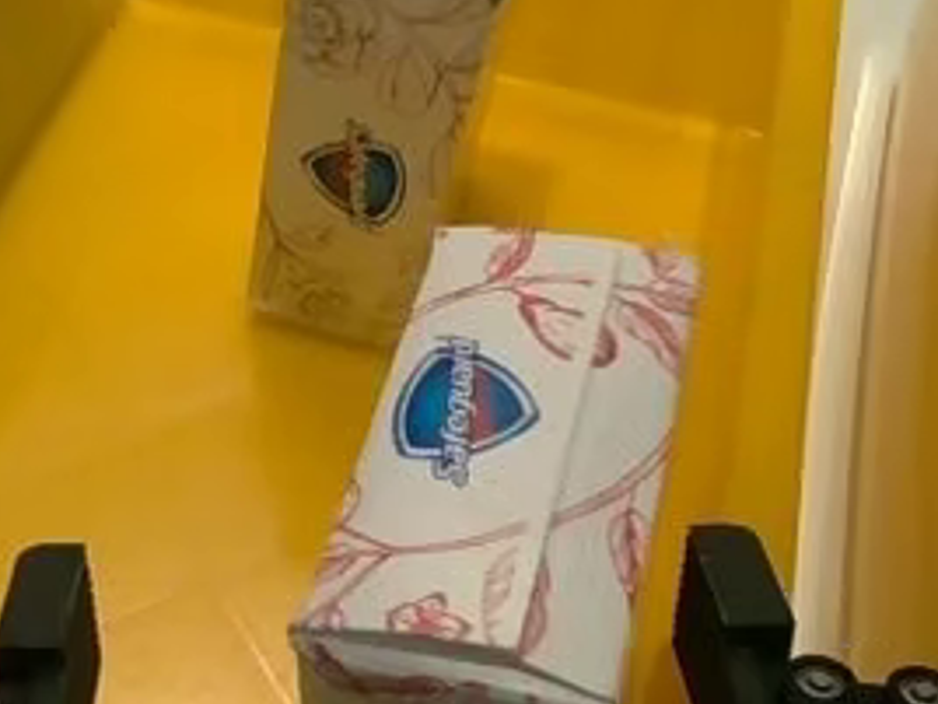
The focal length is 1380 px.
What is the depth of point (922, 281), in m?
0.249
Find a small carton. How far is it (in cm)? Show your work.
Pixel: (495, 516)
Endpoints: (350, 482), (641, 558)
Size in pixels = √((641 - 350)² + (558 - 482)²) = 301 px
Actual size ≈ 3.2 cm
Distance = focal length · actual size / size in pixels = 1380 · 3.2 / 301 = 14.7 cm
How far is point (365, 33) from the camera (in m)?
0.225
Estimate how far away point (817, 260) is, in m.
0.222
